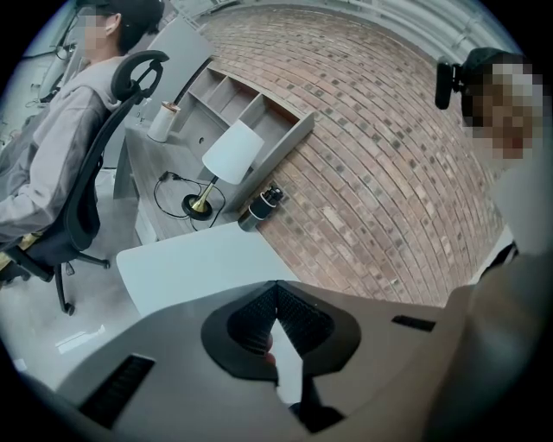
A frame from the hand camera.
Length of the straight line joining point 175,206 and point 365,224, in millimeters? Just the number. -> 797
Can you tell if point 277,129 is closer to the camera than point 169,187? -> No.
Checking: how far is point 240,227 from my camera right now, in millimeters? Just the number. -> 617
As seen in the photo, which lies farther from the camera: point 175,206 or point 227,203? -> point 227,203
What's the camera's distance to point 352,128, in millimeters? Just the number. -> 487
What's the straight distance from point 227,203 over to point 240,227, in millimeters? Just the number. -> 131
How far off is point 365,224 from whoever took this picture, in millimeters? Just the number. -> 530
